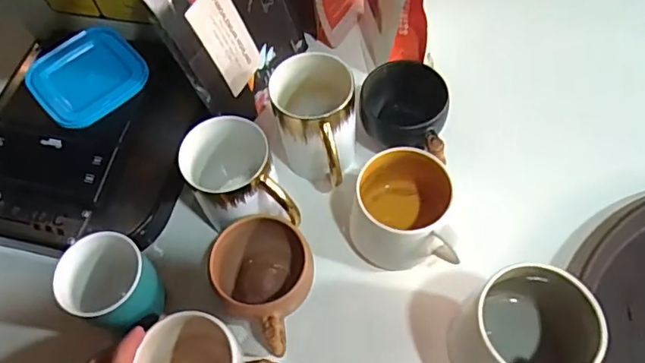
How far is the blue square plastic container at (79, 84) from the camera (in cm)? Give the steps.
Edges: (41, 108), (132, 46)
Physical size ≈ 10.6 cm
Size in the image = √((132 - 41)² + (108 - 46)²) = 110 px
Focal length ≈ 540 px
Depth = focal length × physical size / size in the image = 540 × 10.6 / 110 = 52.0 cm
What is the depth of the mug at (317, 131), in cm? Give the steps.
Edges: (318, 52), (323, 192)
Physical size ≈ 12.9 cm
Size in the image = √((323 - 318)² + (192 - 52)²) = 140 px
Depth = focal length × physical size / size in the image = 540 × 12.9 / 140 = 49.8 cm
